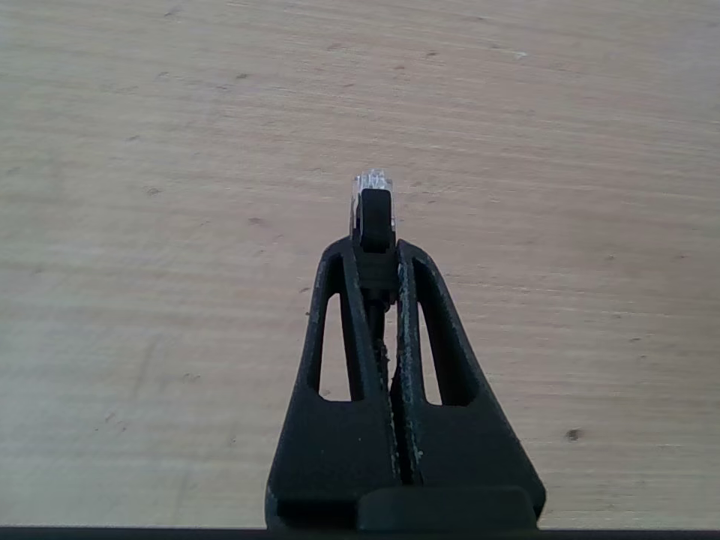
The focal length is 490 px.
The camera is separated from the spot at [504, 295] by 22.8 cm.
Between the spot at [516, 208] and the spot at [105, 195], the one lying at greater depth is the spot at [516, 208].
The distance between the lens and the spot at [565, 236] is 24.0 cm.
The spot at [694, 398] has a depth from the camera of 23.3 cm.
